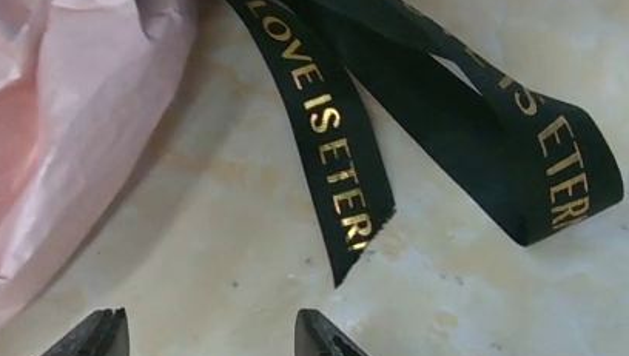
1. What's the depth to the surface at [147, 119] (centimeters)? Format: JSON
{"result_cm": 18.7}
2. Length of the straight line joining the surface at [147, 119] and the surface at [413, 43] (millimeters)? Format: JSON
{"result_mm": 75}
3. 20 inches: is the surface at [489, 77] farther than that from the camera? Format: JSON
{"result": false}
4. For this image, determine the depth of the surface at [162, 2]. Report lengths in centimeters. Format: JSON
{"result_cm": 18.7}
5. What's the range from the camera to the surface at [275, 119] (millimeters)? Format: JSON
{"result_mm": 232}
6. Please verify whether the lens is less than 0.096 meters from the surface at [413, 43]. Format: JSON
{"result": false}
